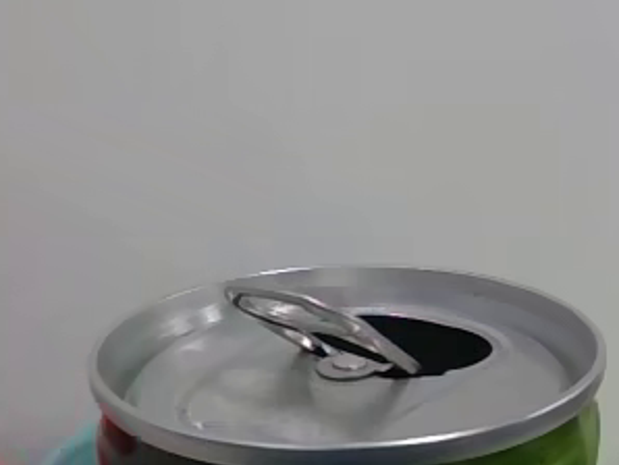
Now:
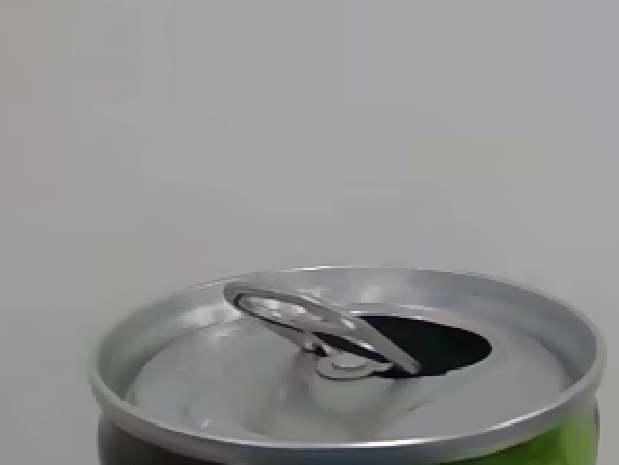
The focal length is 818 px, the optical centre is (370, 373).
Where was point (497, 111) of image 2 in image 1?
[332, 35]
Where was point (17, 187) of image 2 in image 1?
[85, 47]
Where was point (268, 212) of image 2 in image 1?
[216, 76]
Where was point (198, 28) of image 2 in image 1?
out of view
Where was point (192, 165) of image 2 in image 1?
[178, 45]
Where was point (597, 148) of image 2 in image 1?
[381, 60]
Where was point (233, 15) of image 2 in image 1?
out of view
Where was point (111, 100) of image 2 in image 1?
[139, 6]
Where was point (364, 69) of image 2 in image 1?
[267, 5]
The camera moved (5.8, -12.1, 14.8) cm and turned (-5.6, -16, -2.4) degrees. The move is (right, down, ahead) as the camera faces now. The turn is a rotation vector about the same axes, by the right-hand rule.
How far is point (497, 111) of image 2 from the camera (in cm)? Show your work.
Match in image 1: (332, 35)
Lens distortion: small
Corrected for the turn = (332, 35) rotated by (5.6, 16, 2.4) degrees = (585, -72)
Parallax in y = -72 - 111 = -183 px
Pixels from centre = -72 - 373 = -445 px
Depth = (focal length * move down - pixels from centre * move ahead) / parallax = (818 * (-12.1) - (-445) * 14.8) / (-183) = (-9897.8 - (-6586)) / (-183) = -3311.8 / (-183) = 18.1 cm
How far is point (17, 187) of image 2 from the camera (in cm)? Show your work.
Match in image 1: (85, 47)
Lens distortion: small
Corrected for the turn = (85, 47) rotated by (5.6, 16, 2.4) degrees = (332, -36)
Parallax in x = 332 - 17 = 315 px
Pixels from centre = 332 - 370 = -38 px
Depth = (focal length * move right - pixels from centre * move ahead) / parallax = (818 * 5.8 - (-38) * 14.8) / 315 = (4744.4 - (-562.4)) / 315 = 5306.8 / 315 = 16.8 cm
